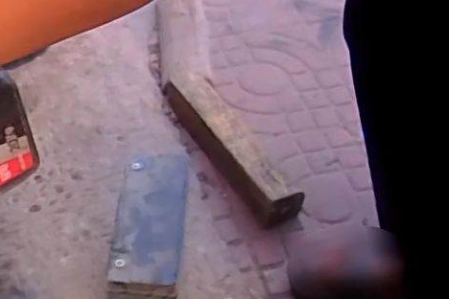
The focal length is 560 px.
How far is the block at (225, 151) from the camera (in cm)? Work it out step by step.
Edge pixels: (171, 78), (291, 218)
Physical size ≈ 30.0 cm
Size in the image = √((291 − 171)² + (218 − 78)²) = 184 px
Depth = focal length × physical size / size in the image = 560 × 30.0 / 184 = 91.3 cm
